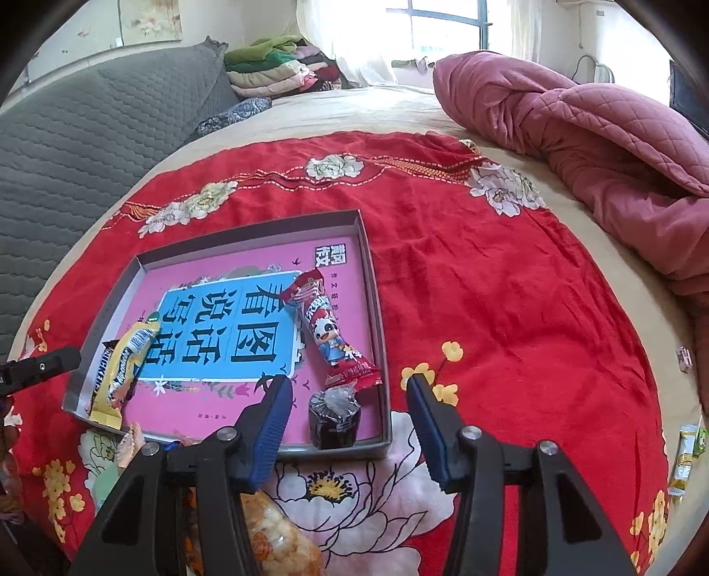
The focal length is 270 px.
Input: Report the point-to-point distance between the surface at 274,281 and the surface at 452,509.
[a] 76 mm [b] 234 mm [c] 133 mm
Output: [b]
Input: The surface at 251,175 is how far from the surface at 284,104?
[a] 1037 mm [b] 483 mm
Output: [a]
Input: how far apart the surface at 512,448 and the surface at 446,317
[a] 215 mm [b] 139 mm
Output: [b]
Input: How far from the camera would you say the surface at 452,509 is?
[a] 246 mm [b] 115 mm [c] 53 mm
Output: [b]
Input: From where this photo was taken, how far away is the surface at 446,317?
[a] 97 mm [b] 22 mm [c] 47 mm [d] 203 mm
Output: [d]
Input: i need the depth for the surface at 512,448
[a] 129 mm [b] 22 mm [c] 71 mm [d] 39 mm
Output: [c]
